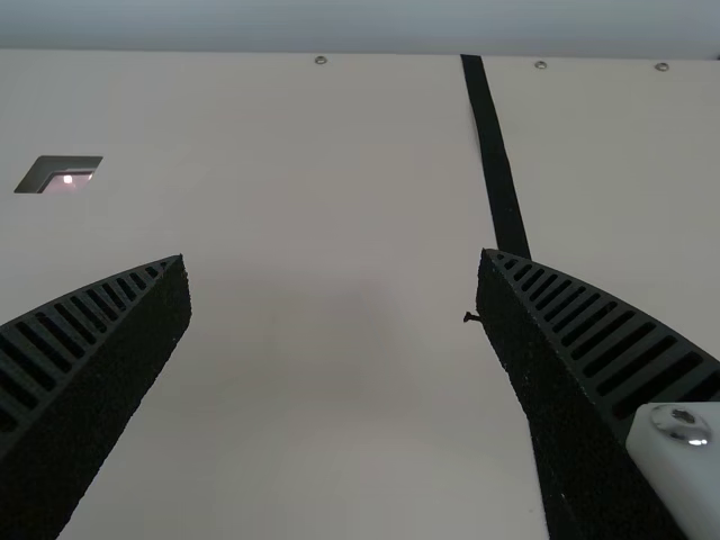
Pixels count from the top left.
**Give the depth of the spot at pixel (x=682, y=87) relative to the camera.
A. 217 centimeters
B. 48 centimeters
C. 102 centimeters**
B

**Give the depth of the black strip located at (x=492, y=147) relative to the camera.
A. 117 centimeters
B. 59 centimeters
C. 42 centimeters
D. 83 centimeters**
C

**Give the depth of the spot at pixel (x=368, y=363) relative to the camera.
A. 121 centimeters
B. 59 centimeters
C. 29 centimeters
D. 14 centimeters**
C

**Give the depth of the spot at pixel (x=448, y=423) relative to the camera.
A. 8 centimeters
B. 26 centimeters
C. 15 centimeters**
B

